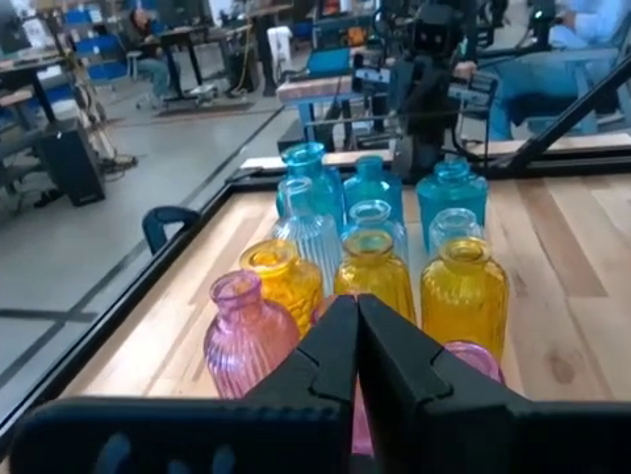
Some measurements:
Tell me how far into the scene the spot at x=293, y=94 sits, measured from the camera.
Approximately 1.732 m
Please determine how far apart the spot at x=167, y=174 and the pink vases at x=242, y=339 are.
Approximately 3.720 m
What's the camera depth reading for the pink vases at x=242, y=339?
Approximately 0.240 m
